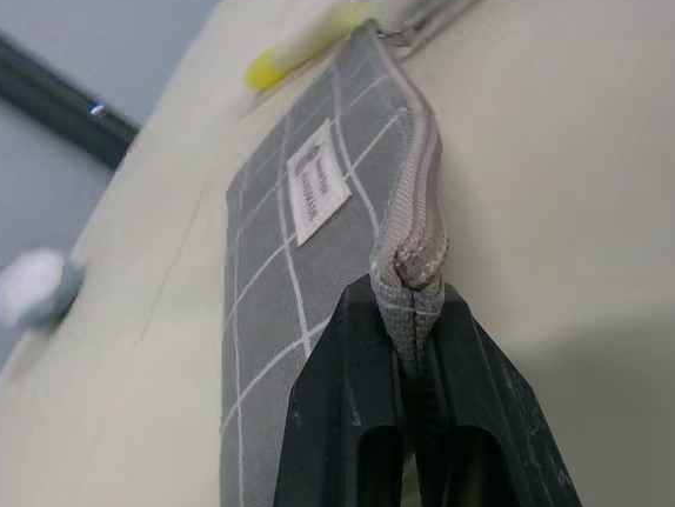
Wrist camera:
distance from camera to the point at (455, 60)? -> 7.4 in
How far from the camera would you say the point at (301, 384) is? -> 2.7 in
What's the camera's distance to the point at (448, 317)? -> 2.8 in
Between the point at (315, 124) and the point at (2, 67), how much farther out is the latter? -> 22.3 in
please estimate depth for the point at (320, 111) -> 7.9 in
